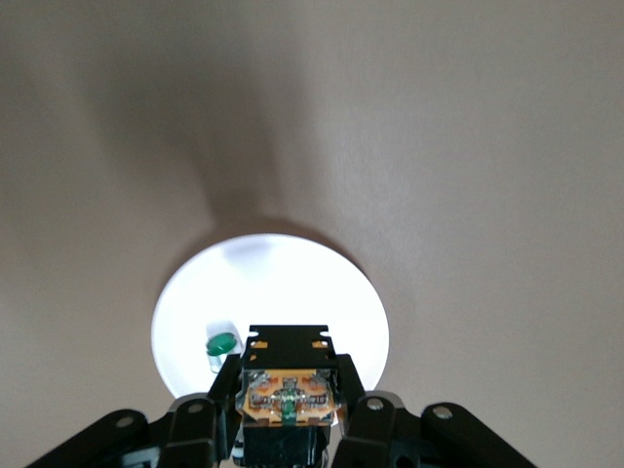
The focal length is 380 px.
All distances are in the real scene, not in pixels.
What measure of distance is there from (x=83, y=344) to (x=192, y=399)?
24.3 cm

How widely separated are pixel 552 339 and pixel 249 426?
0.950ft

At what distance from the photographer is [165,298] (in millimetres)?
280

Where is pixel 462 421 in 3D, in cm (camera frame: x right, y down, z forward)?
(4.2, 5.3, 10.6)

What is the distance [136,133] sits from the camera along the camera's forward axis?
0.259 metres

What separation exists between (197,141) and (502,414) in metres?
0.350

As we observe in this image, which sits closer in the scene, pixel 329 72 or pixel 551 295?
pixel 329 72

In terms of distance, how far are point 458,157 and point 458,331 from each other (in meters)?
0.143

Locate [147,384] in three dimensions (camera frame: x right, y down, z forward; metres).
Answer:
(-0.142, 0.127, 0.319)

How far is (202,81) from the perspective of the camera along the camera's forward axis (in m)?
0.251

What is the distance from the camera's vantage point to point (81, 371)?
0.313m

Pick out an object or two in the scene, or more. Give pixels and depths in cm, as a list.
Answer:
- plate [292,283]: 28.8 cm

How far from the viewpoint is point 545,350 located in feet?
1.057

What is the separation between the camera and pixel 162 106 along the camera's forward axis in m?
0.255

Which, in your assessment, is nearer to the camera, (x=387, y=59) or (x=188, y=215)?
(x=387, y=59)

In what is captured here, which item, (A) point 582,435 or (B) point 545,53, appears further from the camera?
(A) point 582,435

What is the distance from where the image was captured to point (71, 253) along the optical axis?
0.283 metres

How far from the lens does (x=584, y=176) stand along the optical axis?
10.97 inches
